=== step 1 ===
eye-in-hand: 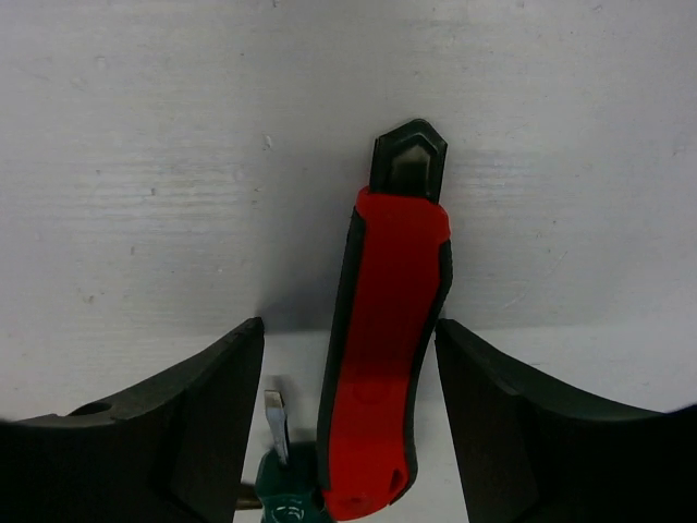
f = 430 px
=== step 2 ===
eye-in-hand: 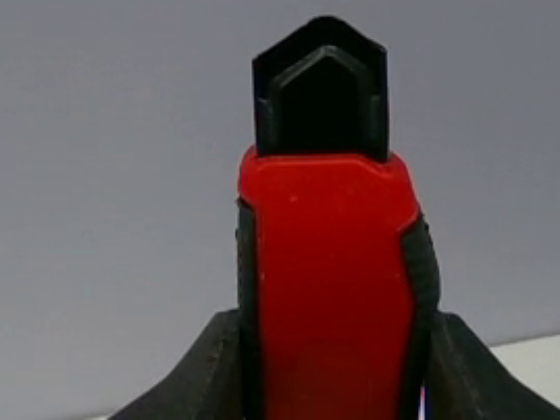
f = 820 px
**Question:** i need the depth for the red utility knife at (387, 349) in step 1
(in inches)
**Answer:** About 5.2in from the camera.

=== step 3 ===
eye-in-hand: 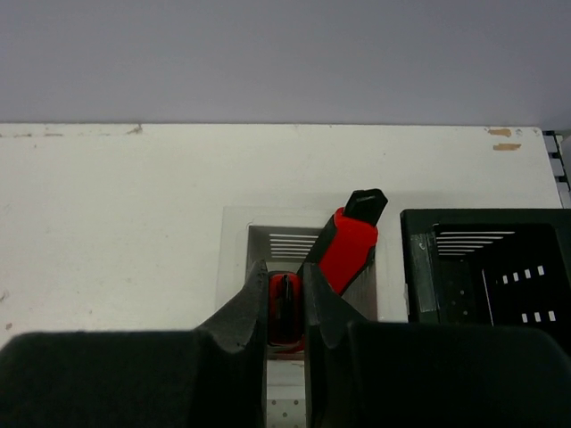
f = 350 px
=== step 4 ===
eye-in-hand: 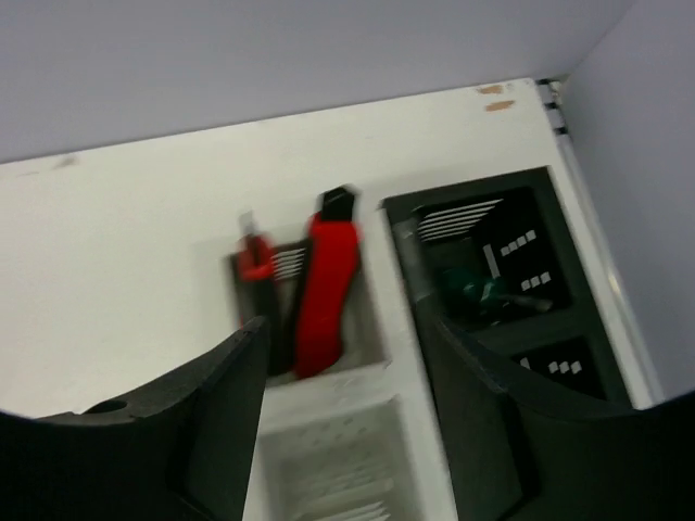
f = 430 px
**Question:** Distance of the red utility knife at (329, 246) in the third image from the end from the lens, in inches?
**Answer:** Looks like 5.0in.

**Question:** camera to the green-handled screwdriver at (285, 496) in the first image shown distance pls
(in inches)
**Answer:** The green-handled screwdriver at (285, 496) in the first image shown sits about 6.5in away.

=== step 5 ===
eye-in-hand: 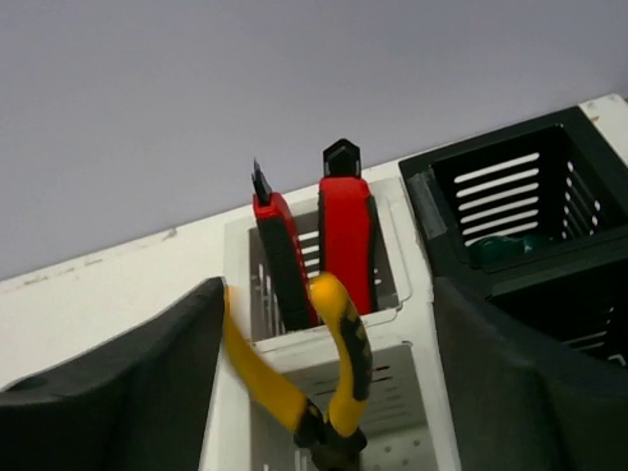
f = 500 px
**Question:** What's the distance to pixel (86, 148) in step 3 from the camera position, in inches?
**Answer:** About 14.2in.

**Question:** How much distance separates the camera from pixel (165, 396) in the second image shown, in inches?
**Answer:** 4.2in or so.

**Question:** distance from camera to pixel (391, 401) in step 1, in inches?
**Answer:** It's roughly 5.7in from the lens.

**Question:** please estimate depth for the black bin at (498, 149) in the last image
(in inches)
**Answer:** Somewhere near 10.8in.

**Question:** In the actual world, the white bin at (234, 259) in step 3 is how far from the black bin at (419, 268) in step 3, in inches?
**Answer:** Best guess: 4.2in.

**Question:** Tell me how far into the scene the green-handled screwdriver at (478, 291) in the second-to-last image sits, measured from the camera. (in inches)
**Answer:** I'd estimate 11.7in.

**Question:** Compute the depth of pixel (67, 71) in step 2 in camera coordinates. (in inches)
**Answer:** Estimated at 10.7in.

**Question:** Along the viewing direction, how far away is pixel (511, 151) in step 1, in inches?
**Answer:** Depth: 4.7in.

